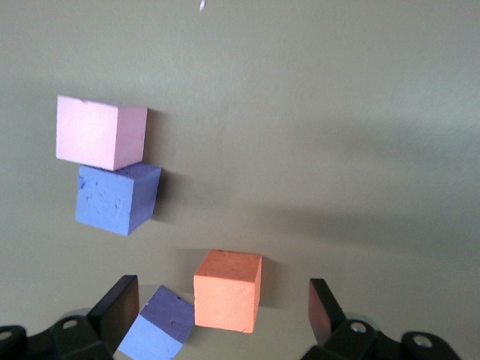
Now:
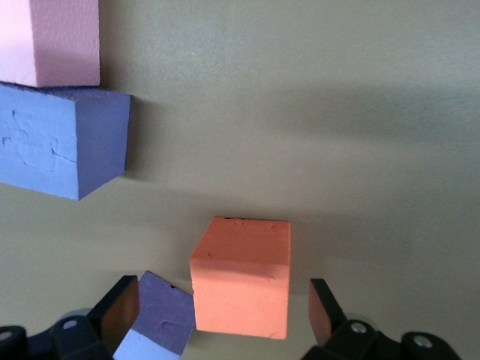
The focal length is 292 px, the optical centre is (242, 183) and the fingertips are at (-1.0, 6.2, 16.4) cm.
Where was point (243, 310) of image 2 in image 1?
[225, 312]
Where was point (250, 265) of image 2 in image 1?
[231, 282]
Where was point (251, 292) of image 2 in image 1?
[231, 299]
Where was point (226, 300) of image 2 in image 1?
[215, 305]
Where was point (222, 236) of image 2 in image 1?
[215, 262]
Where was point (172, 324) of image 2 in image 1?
[177, 323]
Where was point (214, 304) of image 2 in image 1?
[207, 307]
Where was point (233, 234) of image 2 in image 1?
[222, 261]
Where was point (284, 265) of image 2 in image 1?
[253, 282]
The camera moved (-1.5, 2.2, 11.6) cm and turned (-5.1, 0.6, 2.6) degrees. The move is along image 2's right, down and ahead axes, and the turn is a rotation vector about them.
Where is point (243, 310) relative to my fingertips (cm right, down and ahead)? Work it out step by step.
In image 1: (225, 312)
Lens distortion: small
Without the rotation = (225, 312) rotated by (5.1, -0.6, -2.6) degrees = (228, 283)
Shift in y = 283 - 310 = -27 px
Pixels from centre = 283 - 183 = 100 px
Depth = (focal length * move down - pixels from centre * move ahead) / shift = (292 * 2.2 - 100 * 11.6) / (-27) = (642.4 - 1160) / (-27) = -517.6 / (-27) = 19.2 cm
Right of the camera = (x - centre x) * depth / focal length = (243 - 242) * 19.2 / 292 = 0.1 cm
Down from the camera = (y - centre y) * depth / focal length = (310 - 183) * 19.2 / 292 = 8.4 cm
Offset = (right, down, depth) - fingertips = (0.1, 8.4, 19.2) - (-1.0, 6.2, 16.4) = (1.1, 2.2, 2.8) cm
Would closing now pinch that exact spot? no
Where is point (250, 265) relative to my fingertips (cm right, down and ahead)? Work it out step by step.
In image 1: (231, 282)
Lens distortion: small
Without the rotation = (231, 282) rotated by (5.1, -0.6, -2.6) degrees = (232, 254)
Shift in x = 232 - 250 = -18 px
Pixels from centre = 232 - 242 = -10 px
Depth = (focal length * move right - pixels from centre * move ahead) / shift = (292 * (-1.5) - (-10) * 11.6) / (-18) = (-438 - (-116)) / (-18) = -322 / (-18) = 17.9 cm
Right of the camera = (x - centre x) * depth / focal length = (250 - 242) * 17.9 / 292 = 0.5 cm
Down from the camera = (y - centre y) * depth / focal length = (265 - 183) * 17.9 / 292 = 5.0 cm
Offset = (right, down, depth) - fingertips = (0.5, 5.0, 17.9) - (-1.0, 6.2, 16.4) = (1.5, -1.2, 1.5) cm
Would closing now pinch that exact spot? no
